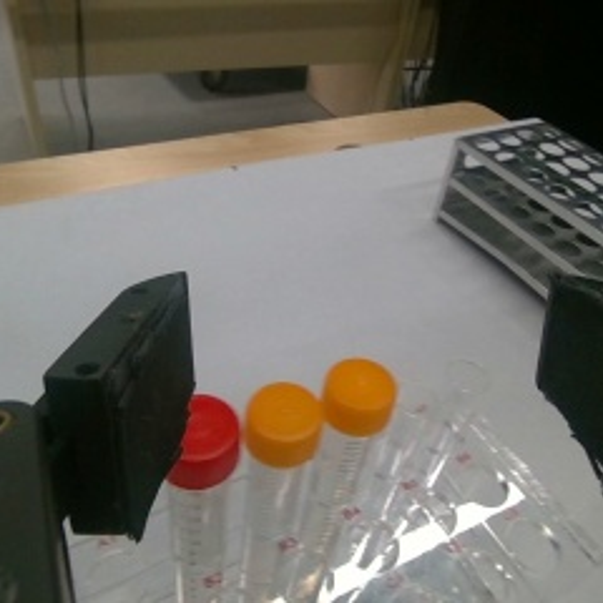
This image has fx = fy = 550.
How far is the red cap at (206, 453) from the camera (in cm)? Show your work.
True size ≈ 2.1 cm
Edges: (197, 489), (222, 400)
Size in pixels = √((222 - 197)² + (489 - 400)²) = 92 px
Distance from the camera = focal length × true size / size in pixels = 550 × 2.1 / 92 = 12.6 cm
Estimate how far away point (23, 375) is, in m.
0.29
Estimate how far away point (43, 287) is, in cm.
33.8
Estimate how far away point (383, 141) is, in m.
0.60
